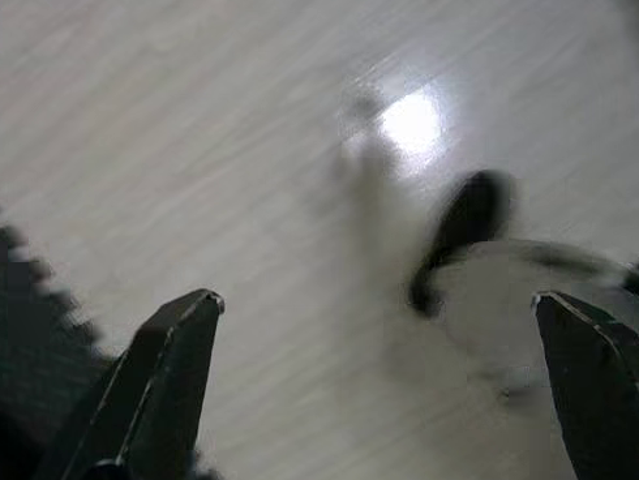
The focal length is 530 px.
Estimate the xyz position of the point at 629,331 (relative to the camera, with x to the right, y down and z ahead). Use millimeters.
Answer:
(51, 15, 85)

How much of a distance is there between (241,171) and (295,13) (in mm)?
185

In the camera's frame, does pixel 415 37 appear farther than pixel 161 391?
Yes

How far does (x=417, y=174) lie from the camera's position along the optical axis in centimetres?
60.0

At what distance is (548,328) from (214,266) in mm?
572

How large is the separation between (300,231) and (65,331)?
33.3cm

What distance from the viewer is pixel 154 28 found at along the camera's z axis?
60.2 centimetres

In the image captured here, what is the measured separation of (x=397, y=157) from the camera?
0.600 m

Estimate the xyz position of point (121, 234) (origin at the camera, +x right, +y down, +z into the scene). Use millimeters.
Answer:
(-243, -7, 661)

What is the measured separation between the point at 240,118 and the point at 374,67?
0.162m

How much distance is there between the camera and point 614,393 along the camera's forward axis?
79 millimetres

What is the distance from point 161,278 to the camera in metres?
0.666

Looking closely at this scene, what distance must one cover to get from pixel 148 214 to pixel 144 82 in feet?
0.505

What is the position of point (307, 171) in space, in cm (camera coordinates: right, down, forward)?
(-1.5, -7.9, 61.1)

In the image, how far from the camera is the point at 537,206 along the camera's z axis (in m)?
0.596

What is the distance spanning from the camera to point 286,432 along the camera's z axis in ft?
2.207

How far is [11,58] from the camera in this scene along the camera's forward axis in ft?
2.023

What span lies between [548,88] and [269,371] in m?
0.463

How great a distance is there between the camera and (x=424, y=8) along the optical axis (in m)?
0.575
